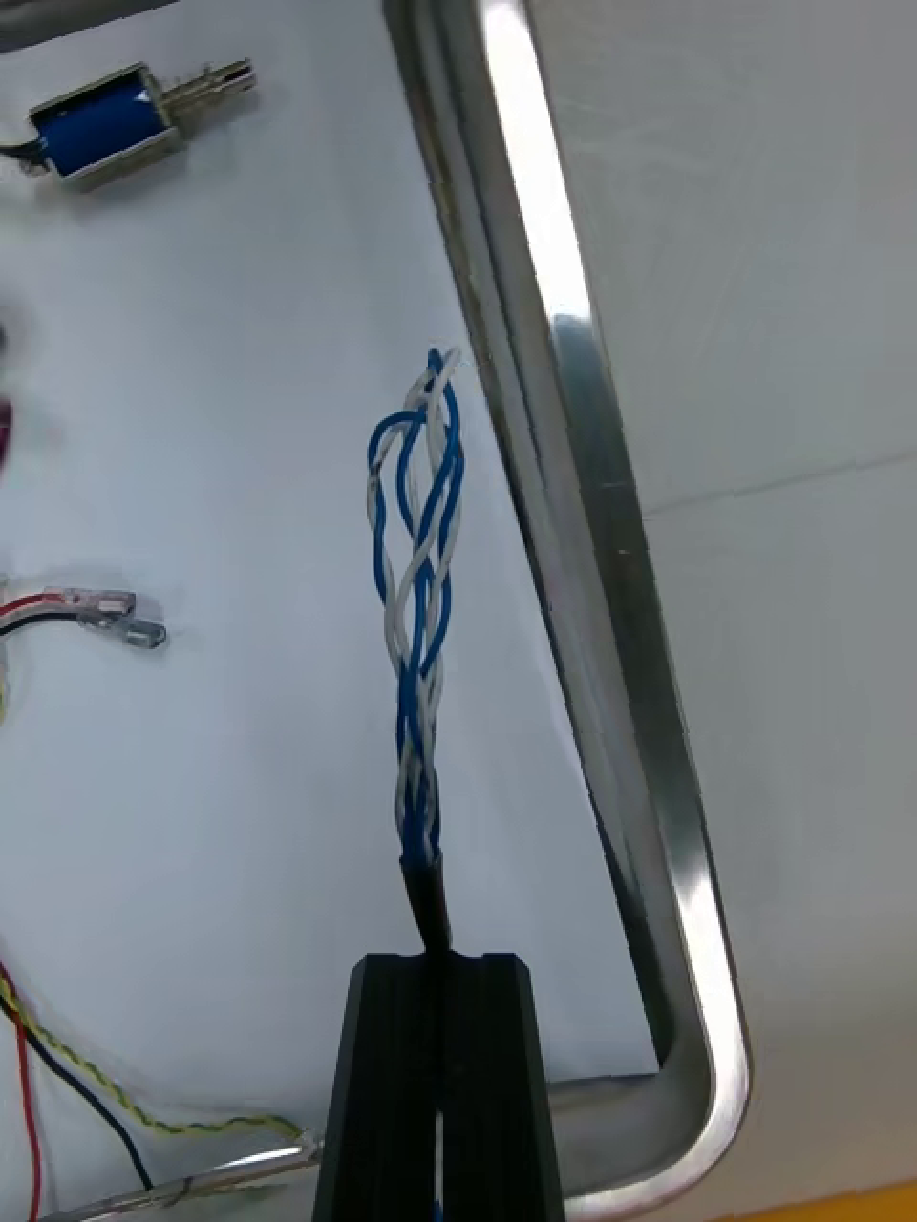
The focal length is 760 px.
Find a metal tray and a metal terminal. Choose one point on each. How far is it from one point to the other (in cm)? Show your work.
Metal tray: pixel (476, 90), depth: about 16.1 cm
Metal terminal: pixel (186, 104), depth: about 17.7 cm
Gap across the image: about 6.9 cm
Depth gap = 17.7 - 16.1 = 1.6 cm
Distance = sqrt(gap across the image^2 + depth gap^2) = sqrt(6.9^2 + 1.6^2) = 7.1 cm
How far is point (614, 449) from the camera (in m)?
0.165
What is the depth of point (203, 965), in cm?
21.1
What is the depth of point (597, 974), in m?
0.213
